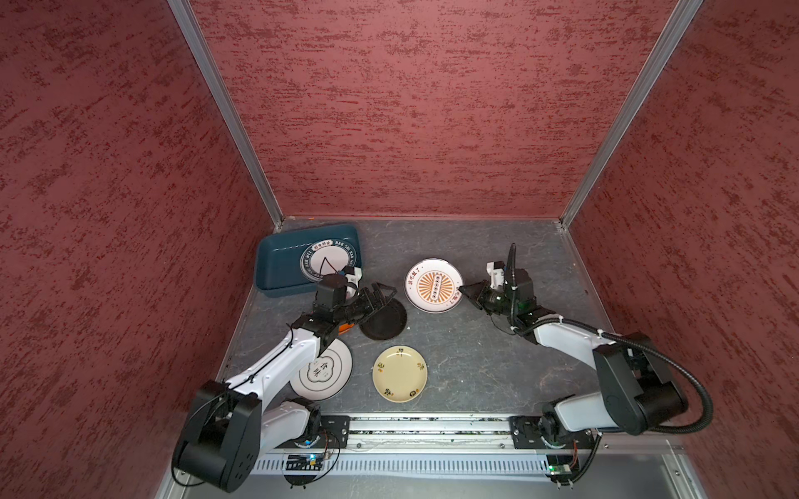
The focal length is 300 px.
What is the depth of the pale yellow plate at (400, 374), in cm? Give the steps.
Real span ≈ 15.4 cm
Edges: (400, 344), (400, 403)
Span in the image = 403 - 344 = 59 px
Depth = focal length × real span / span in the image = 300 × 15.4 / 59 = 78.3 cm
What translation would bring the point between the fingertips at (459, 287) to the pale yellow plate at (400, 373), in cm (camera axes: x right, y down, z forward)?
-17.5, 23.3, -5.1
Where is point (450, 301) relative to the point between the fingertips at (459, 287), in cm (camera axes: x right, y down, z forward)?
-3.0, 3.7, -1.7
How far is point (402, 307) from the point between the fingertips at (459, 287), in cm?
20.1
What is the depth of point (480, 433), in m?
0.764
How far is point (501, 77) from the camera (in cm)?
85.6
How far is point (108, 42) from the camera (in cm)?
56.5
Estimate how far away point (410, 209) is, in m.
1.252
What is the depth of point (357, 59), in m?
0.817
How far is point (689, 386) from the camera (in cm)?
72.4
